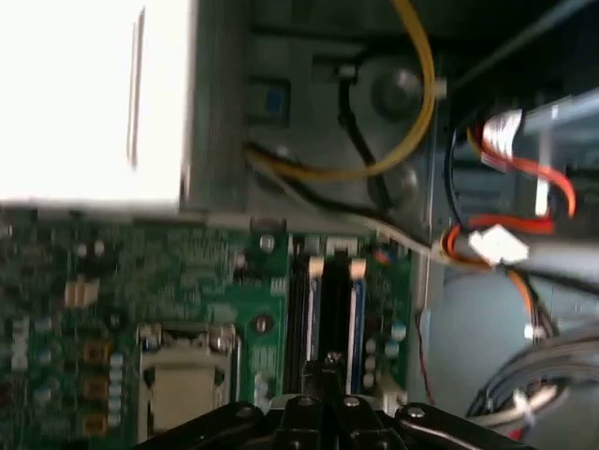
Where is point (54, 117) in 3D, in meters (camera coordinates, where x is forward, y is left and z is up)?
(0.051, 0.034, 0.016)

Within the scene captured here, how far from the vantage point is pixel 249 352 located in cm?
19.8

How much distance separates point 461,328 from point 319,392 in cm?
13.5

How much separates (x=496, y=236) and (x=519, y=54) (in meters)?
0.08

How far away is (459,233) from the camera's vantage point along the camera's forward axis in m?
0.18

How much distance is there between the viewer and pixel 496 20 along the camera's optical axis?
16.8cm

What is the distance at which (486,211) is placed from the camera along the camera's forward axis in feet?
0.69

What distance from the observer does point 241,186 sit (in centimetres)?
16.5

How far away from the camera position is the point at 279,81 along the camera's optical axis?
20.5 cm

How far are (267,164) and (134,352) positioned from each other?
11.8cm

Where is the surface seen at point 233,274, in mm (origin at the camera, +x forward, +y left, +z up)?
(195, 34, -23)

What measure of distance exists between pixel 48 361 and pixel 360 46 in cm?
23.7

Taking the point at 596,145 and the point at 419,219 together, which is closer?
the point at 596,145

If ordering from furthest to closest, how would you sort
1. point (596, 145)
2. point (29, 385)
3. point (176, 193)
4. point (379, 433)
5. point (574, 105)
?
1. point (29, 385)
2. point (596, 145)
3. point (574, 105)
4. point (379, 433)
5. point (176, 193)

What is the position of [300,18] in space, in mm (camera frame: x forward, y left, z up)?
(188, -1, 108)

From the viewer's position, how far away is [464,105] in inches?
7.51

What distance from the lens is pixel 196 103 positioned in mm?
55

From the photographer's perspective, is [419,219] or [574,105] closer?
[574,105]

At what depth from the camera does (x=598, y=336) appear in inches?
5.71

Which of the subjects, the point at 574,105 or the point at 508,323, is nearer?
the point at 574,105

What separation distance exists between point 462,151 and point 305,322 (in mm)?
122

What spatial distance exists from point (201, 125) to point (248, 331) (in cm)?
15.4

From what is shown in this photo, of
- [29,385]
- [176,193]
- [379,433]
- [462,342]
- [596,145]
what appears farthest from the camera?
[462,342]
